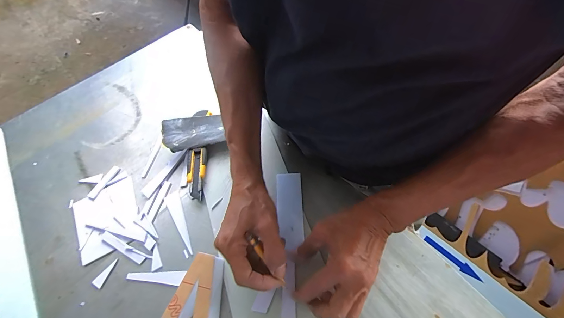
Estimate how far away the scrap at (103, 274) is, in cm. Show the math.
Endpoints: (118, 259), (93, 285)
Real size ≈ 5.3 cm
Size in pixels = sqrt((118 - 93)^2 + (285 - 259)^2) = 36 px
Focal length ≈ 270 px
Depth = focal length * real size / size in pixels = 270 * 5.3 / 36 = 39.8 cm
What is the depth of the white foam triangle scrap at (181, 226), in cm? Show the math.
Endpoints: (175, 191), (190, 254)
Real size ≈ 10.2 cm
Size in pixels = sqrt((190 - 175)^2 + (254 - 191)^2) = 65 px
Depth = focal length * real size / size in pixels = 270 * 10.2 / 65 = 42.4 cm
